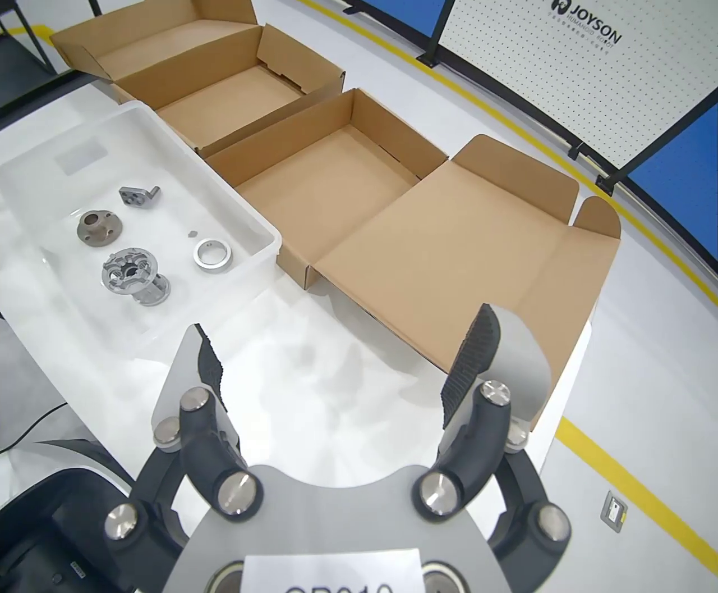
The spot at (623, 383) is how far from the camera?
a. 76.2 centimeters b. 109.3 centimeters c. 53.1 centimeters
b. 109.3 centimeters
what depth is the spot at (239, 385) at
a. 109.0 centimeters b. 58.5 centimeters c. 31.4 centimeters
c. 31.4 centimeters
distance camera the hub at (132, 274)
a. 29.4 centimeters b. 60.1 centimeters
a. 29.4 centimeters
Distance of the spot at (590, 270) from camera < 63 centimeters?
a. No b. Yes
b. Yes
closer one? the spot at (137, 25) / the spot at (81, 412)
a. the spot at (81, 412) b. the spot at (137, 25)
a. the spot at (81, 412)
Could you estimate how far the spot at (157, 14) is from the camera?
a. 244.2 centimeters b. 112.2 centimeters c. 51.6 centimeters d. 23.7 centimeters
c. 51.6 centimeters
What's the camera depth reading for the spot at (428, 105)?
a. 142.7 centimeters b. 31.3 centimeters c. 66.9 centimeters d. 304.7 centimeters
a. 142.7 centimeters
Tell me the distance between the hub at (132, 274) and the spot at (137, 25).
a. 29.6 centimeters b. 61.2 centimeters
b. 61.2 centimeters
